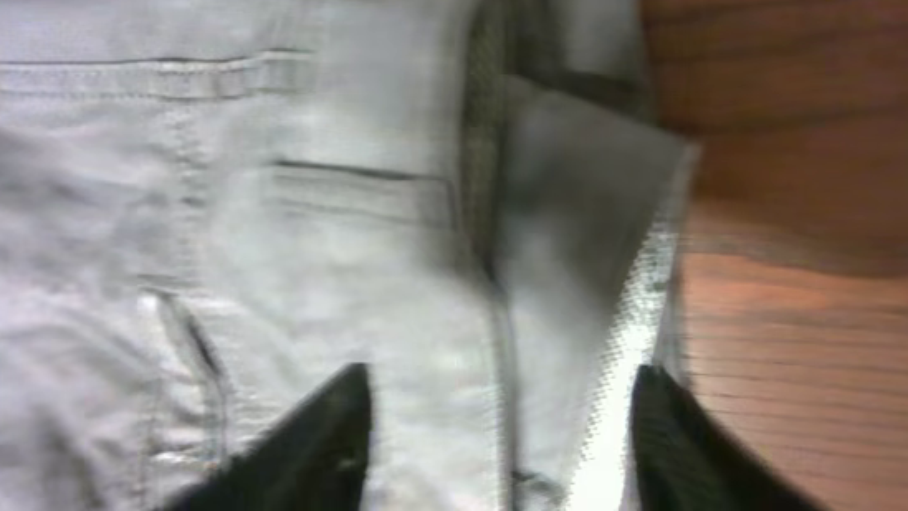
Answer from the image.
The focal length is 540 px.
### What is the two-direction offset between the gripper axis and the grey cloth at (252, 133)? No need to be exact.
The gripper should go 6 cm to the left and 3 cm up.

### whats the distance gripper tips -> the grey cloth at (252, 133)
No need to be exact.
I'd put it at 9 cm.

